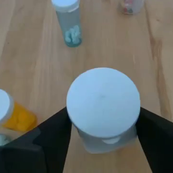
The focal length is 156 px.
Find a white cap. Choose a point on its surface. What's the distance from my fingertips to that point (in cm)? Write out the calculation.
Where the fingertips would meet: pixel (101, 115), depth ≈ 11.0 cm
White cap: pixel (103, 103), depth ≈ 8.1 cm
Forward = object depth − fingertip depth = 8.1 − 11.0 = -2.9 cm
Right of the fingertips ≈ -0.2 cm
Down from the fingertips ≈ -1.1 cm
Straight-line distance = √(forward² + right² + down²) = √((-2.9)² + (-0.2)² + (-1.1)²) = 3.1 cm
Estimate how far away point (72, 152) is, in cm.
14.7
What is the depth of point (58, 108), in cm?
16.4
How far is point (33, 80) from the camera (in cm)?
17.9
